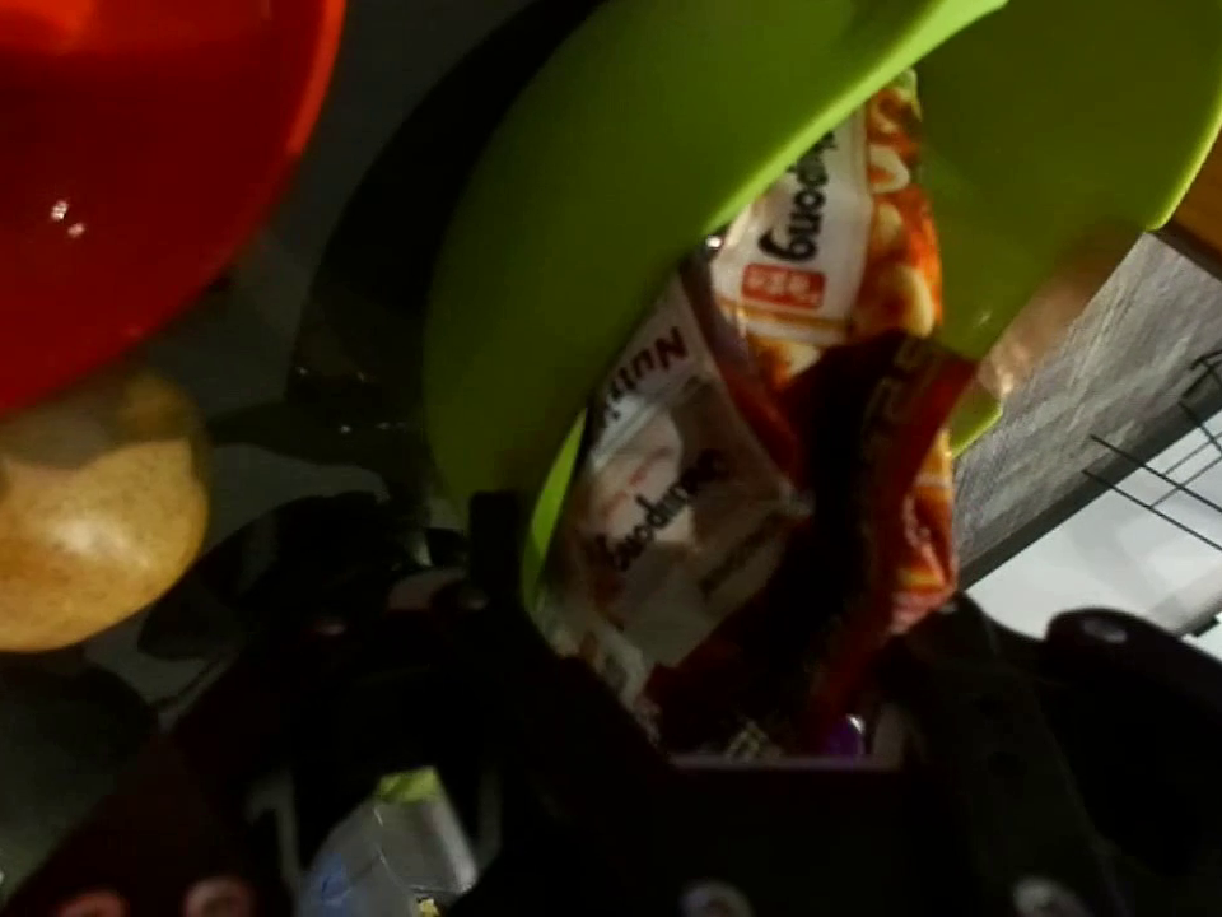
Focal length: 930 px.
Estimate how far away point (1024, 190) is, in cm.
23.7
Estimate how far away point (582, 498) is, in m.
0.144
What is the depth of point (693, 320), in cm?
12.8
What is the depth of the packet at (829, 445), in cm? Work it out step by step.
Physical size ≈ 5.1 cm
Edges: (660, 299), (953, 553)
Size in the image = √((953 − 660)² + (553 − 299)²) = 388 px
Distance = focal length × physical size ÷ size in the image = 930 × 5.1 ÷ 388 = 12.2 cm
